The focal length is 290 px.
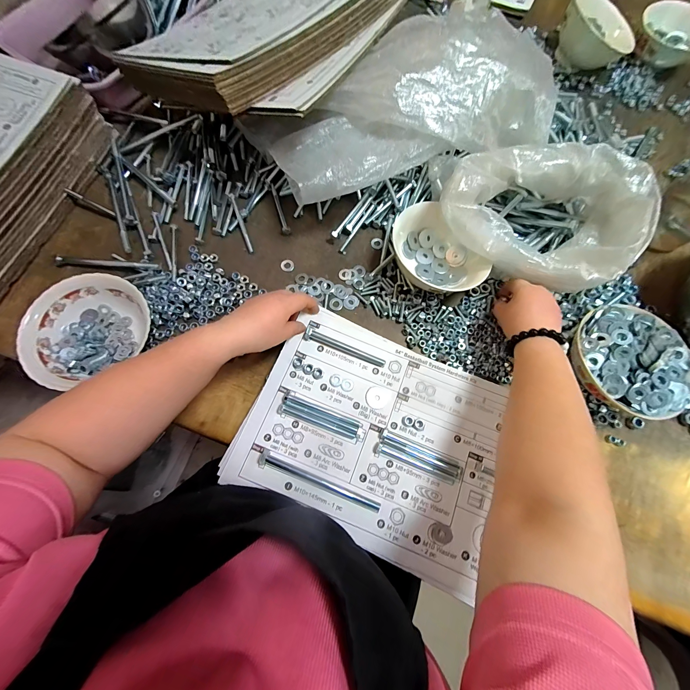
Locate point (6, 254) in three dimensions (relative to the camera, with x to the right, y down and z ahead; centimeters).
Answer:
(-46.1, -12.3, 40.1)

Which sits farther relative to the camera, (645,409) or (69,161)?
(69,161)

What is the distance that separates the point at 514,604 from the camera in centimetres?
18.1

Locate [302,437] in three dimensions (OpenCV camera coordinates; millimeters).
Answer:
(-52, 115, 364)

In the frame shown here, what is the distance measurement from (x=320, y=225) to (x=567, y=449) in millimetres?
426

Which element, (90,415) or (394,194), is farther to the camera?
(394,194)

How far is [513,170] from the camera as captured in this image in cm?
36.8

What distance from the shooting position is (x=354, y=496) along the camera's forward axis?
1.145ft

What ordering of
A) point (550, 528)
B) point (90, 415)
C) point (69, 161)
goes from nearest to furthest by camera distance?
1. point (550, 528)
2. point (90, 415)
3. point (69, 161)

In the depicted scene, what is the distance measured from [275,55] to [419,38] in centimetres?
19.8

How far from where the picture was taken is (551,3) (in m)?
0.660

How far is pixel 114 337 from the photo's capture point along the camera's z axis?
397 millimetres

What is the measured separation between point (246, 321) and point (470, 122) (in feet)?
1.326

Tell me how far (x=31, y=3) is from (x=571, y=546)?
1.056 metres

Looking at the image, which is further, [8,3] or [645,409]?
[8,3]

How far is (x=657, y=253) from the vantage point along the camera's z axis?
0.480 m

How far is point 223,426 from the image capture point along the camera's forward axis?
1.251 feet

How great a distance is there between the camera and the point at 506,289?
1.339 ft

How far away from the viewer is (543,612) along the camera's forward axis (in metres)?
0.171

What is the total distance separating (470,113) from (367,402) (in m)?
0.412

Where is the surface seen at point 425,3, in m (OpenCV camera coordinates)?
(0.176, -0.752, 0.648)

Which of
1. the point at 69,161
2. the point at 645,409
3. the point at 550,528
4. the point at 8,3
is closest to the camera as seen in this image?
the point at 550,528

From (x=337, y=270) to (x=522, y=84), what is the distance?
1.156 feet
